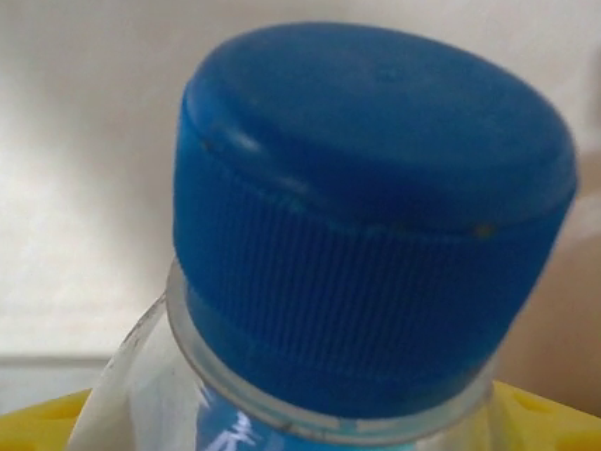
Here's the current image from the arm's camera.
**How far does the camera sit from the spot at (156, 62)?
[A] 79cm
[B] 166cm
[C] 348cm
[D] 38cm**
D

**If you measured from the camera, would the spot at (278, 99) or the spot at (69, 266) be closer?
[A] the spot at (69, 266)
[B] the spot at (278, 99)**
B

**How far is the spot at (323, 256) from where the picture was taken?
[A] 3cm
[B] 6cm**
B

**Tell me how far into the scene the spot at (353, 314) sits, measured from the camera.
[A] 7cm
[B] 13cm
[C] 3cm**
A

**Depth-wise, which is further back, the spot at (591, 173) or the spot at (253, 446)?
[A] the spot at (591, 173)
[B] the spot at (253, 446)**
A

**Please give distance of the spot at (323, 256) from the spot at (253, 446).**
3cm

